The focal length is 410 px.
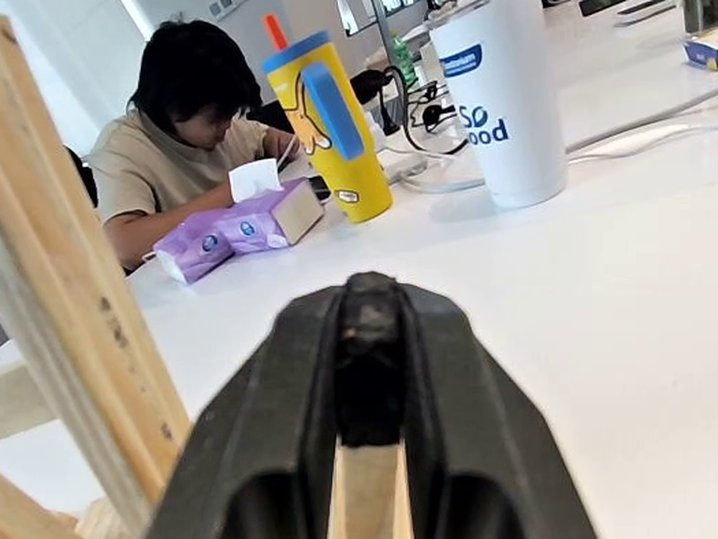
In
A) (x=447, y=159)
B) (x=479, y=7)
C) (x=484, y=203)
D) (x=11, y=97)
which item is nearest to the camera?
(x=11, y=97)

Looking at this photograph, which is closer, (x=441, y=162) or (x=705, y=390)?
(x=705, y=390)

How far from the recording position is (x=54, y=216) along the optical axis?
0.402ft

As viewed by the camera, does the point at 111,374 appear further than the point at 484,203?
No

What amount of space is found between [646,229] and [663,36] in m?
0.53

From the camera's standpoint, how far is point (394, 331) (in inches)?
3.17

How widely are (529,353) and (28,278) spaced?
8.94 inches

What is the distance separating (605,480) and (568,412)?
36 mm

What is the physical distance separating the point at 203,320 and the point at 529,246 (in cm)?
35.4

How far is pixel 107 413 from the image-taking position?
132mm

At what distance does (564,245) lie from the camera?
0.999 ft

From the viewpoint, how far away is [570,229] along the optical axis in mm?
318

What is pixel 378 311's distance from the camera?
8.4 cm

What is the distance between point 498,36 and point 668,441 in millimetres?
273

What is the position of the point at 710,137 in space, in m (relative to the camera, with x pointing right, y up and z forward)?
(0.285, 0.107, 0.341)

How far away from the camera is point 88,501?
288 mm

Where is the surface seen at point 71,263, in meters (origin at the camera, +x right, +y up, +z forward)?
(-0.087, 0.002, 0.126)

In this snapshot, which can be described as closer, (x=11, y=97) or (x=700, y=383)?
(x=11, y=97)

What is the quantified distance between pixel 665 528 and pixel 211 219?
24.13 inches

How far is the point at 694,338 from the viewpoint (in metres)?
0.20

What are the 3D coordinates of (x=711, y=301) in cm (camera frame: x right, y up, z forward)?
(17.9, -1.6, 21.1)

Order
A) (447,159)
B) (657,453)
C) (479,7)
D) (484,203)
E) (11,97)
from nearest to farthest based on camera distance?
(11,97) < (657,453) < (479,7) < (484,203) < (447,159)

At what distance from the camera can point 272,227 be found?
55.2 centimetres
